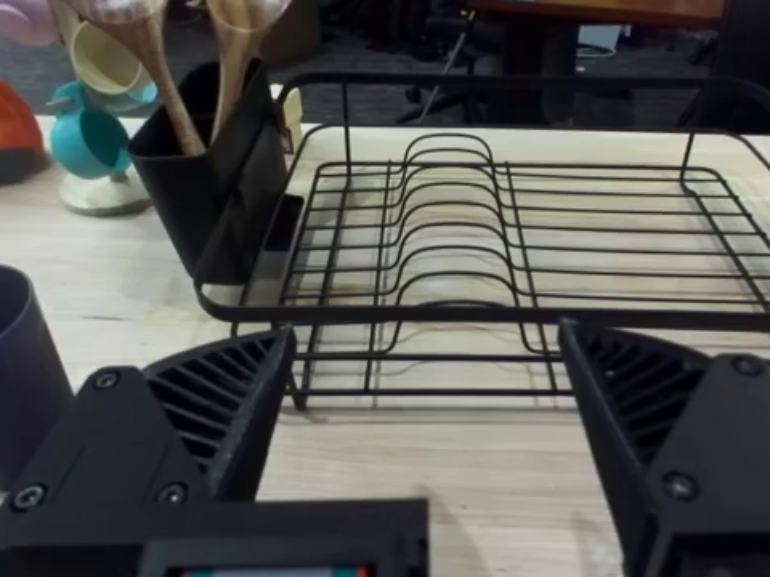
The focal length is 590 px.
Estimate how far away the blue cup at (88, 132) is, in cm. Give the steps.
Actual size ≈ 5.5 cm
Edge pixels: (61, 162), (106, 113)
Size in the image = √((106 − 61)² + (162 − 113)²) = 67 px
Depth = focal length × actual size ÷ size in the image = 590 × 5.5 ÷ 67 = 48.4 cm
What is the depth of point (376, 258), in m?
0.47
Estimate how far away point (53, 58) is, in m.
3.10
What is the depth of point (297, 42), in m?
3.21
